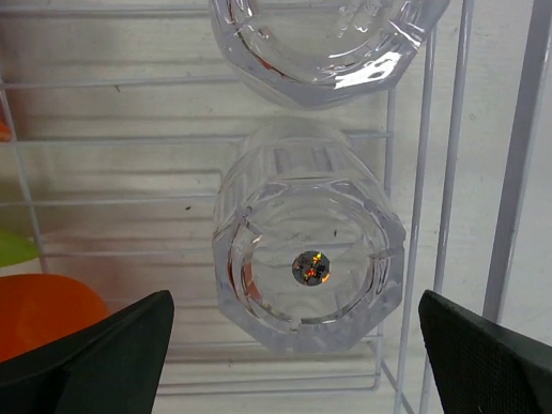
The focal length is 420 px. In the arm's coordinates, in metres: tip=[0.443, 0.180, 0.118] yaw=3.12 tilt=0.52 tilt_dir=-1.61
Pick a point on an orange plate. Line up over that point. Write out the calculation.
Orange plate: at (1, 317)
Spot straight below the gripper: (292, 282)
Offset right in the picture: about -0.123 m
Offset up in the picture: about -0.027 m
Picture right, in the arm's axes = (cos(yaw), sin(yaw)) = (cos(3.12), sin(3.12)) = (-1.000, 0.022)
Picture up, in the arm's axes = (-sin(yaw), cos(yaw)) = (-0.022, -1.000)
Move = offset right * picture right + offset up * picture up = -0.123 * (-1.000, 0.022) + (-0.027) * (-0.022, -1.000) = (0.124, 0.024) m
Goal = tip + move = (0.443, 0.180) + (0.124, 0.024) = (0.567, 0.204) m
Distance to move = sqrt(0.124^2 + 0.024^2) = 0.126 m
Lined up before moving (within 0.02 m)? 0.126 >= 0.02, so no
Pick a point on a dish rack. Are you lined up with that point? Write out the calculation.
Dish rack: at (91, 228)
Spot straight below the gripper: (292, 282)
Offset right in the picture: about -0.120 m
Offset up in the picture: about -0.017 m (measured in the arm's xy plane; from this camera angle, the point appears above the landing spot)
Picture right, in the arm's axes = (cos(yaw), sin(yaw)) = (cos(3.12), sin(3.12)) = (-1.000, 0.022)
Picture up, in the arm's axes = (-sin(yaw), cos(yaw)) = (-0.022, -1.000)
Move = offset right * picture right + offset up * picture up = -0.120 * (-1.000, 0.022) + (-0.017) * (-0.022, -1.000) = (0.120, 0.014) m
Goal = tip + move = (0.443, 0.180) + (0.120, 0.014) = (0.563, 0.194) m
Distance to move = sqrt(0.120^2 + 0.014^2) = 0.121 m
Lined up (within 0.02 m)? 0.121 >= 0.02, so no
